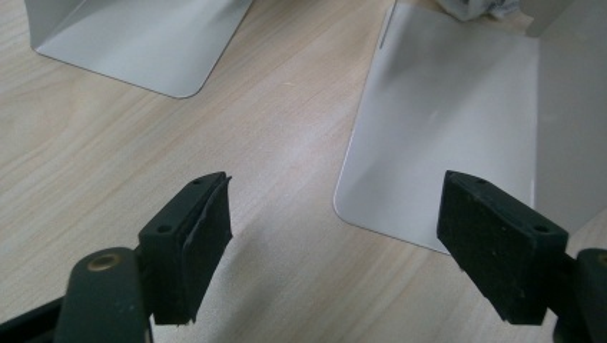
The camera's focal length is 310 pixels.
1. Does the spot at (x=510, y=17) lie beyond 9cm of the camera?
Yes
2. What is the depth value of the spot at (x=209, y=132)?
14.2cm
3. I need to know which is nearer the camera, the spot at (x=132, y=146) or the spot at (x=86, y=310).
The spot at (x=86, y=310)
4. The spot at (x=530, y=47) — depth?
17.5cm
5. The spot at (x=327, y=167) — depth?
13.9cm
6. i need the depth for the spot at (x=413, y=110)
15.4cm
